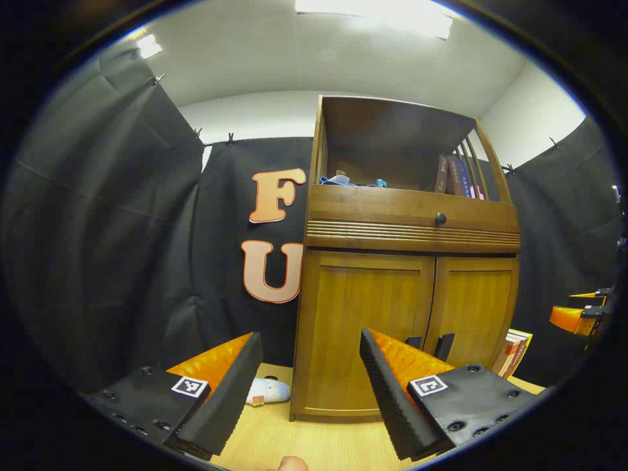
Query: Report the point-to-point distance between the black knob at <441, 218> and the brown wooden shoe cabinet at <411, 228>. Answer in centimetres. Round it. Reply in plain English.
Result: That's roughly 7 cm.
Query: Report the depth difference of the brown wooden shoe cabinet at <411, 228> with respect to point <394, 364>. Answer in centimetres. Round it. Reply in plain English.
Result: 30 cm.
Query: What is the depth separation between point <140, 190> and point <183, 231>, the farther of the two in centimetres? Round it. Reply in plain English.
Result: Estimated 27 cm.
